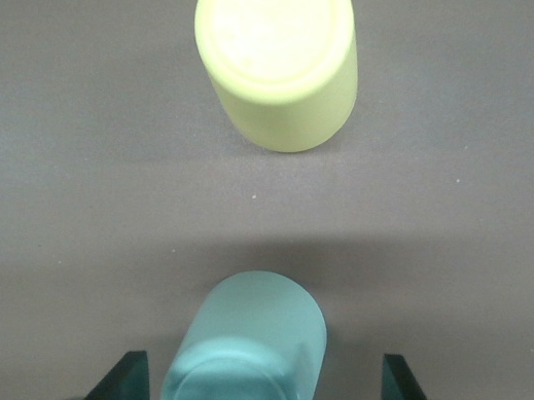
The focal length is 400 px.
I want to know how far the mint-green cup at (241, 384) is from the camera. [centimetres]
around 14.0 cm
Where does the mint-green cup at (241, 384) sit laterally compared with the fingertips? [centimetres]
left by 0.9 cm
